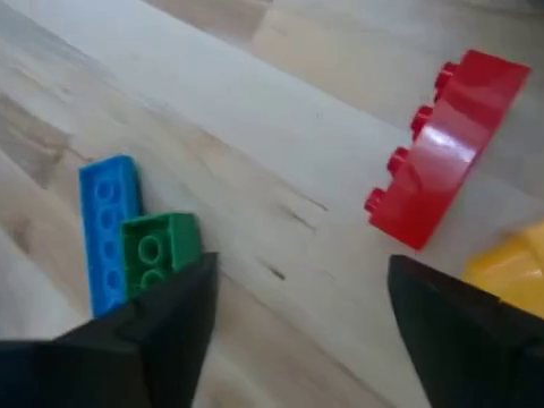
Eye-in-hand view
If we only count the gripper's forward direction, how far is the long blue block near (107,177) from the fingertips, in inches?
3.8 in forward.
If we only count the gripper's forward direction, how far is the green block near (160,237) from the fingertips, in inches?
2.3 in forward.
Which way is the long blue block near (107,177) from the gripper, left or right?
Left!
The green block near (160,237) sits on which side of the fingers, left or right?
Left!
